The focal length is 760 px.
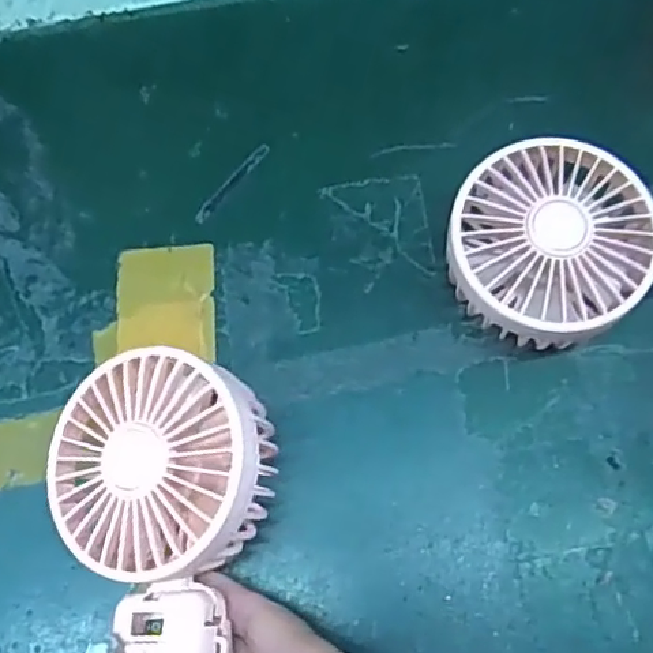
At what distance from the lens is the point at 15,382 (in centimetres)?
34.9

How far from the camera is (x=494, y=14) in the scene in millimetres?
407

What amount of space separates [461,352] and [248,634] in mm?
154

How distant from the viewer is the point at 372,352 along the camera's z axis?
347 millimetres

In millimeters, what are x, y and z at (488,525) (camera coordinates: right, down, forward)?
(70, 86, 319)

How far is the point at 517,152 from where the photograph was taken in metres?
0.332

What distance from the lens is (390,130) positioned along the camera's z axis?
15.18 inches

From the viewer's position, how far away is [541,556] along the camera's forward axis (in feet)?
1.027

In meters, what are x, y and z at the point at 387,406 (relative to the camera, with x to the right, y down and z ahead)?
(0.028, 0.036, 0.339)

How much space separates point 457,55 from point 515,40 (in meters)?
0.032

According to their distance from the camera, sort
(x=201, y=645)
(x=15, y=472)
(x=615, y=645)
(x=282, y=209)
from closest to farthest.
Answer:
(x=201, y=645), (x=615, y=645), (x=15, y=472), (x=282, y=209)

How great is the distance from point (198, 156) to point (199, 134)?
1.2 cm

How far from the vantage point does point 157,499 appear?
27.3 cm

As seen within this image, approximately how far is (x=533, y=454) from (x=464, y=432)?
3.2cm

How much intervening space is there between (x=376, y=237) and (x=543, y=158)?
83mm

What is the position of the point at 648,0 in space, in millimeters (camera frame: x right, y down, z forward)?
(168, -169, 408)

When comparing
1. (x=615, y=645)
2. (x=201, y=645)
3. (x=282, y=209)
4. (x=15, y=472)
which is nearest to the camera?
(x=201, y=645)

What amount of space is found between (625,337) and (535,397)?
2.03 inches

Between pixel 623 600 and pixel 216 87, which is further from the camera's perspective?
pixel 216 87

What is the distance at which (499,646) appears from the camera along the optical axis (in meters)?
0.301

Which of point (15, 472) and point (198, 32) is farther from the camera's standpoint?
point (198, 32)

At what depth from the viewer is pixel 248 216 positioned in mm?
374

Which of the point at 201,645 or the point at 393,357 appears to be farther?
the point at 393,357
